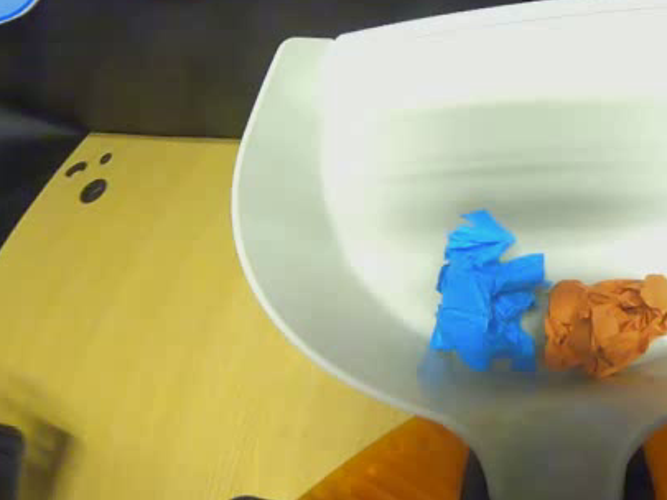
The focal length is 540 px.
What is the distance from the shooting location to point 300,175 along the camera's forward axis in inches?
7.48

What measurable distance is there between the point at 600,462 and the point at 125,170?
67.1 centimetres

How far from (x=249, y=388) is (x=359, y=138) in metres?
0.32

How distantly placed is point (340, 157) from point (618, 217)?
4.10 inches

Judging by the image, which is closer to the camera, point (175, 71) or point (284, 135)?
point (284, 135)

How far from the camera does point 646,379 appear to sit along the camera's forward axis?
0.12m

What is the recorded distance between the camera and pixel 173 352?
473mm

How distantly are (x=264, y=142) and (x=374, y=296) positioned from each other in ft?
0.23

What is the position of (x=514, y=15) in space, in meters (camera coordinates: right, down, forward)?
(0.060, -0.095, 0.163)

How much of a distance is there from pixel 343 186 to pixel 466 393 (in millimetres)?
96

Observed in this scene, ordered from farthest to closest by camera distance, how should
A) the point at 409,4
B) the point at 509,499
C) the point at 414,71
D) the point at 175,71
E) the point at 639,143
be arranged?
the point at 175,71
the point at 409,4
the point at 414,71
the point at 639,143
the point at 509,499

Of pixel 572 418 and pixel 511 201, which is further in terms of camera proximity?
pixel 511 201

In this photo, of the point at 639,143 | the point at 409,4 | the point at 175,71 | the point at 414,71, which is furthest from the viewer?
the point at 175,71

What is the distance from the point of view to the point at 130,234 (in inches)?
22.43

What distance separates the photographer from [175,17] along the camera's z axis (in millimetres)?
455

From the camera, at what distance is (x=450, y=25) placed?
0.18m

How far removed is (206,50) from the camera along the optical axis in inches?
19.20

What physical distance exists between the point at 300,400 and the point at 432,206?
0.968 ft

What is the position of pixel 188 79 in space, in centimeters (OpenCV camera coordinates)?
(-17.1, -19.3, 54.0)

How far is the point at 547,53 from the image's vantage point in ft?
0.51

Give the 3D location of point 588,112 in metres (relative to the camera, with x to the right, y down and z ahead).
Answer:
(0.080, -0.050, 0.149)

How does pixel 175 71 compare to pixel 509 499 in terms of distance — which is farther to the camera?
pixel 175 71

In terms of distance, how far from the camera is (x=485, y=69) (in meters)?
0.17
